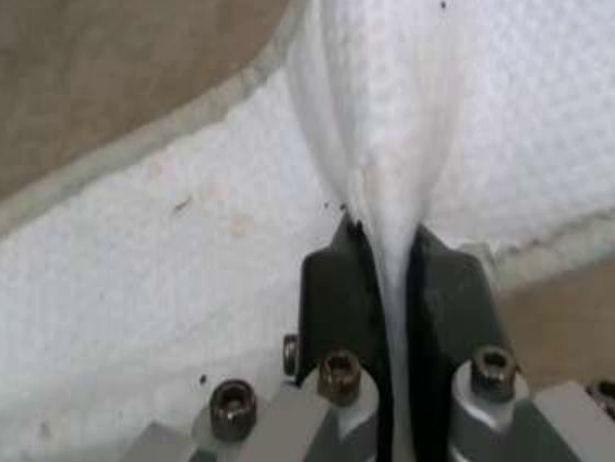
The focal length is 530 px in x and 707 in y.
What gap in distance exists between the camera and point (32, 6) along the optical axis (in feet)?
1.485

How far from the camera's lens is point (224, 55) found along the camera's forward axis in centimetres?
41.6

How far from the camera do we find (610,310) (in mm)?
299

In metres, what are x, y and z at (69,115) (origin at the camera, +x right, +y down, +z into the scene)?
(-0.174, -0.064, 0.398)

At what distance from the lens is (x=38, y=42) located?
434 millimetres

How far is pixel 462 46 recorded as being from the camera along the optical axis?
138 mm

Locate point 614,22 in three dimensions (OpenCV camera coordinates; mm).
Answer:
(79, -40, 132)

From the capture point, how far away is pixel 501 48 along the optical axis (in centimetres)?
13.9

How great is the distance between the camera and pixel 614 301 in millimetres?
302

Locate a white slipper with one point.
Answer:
(573, 47)

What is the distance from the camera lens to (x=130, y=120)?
1.288ft
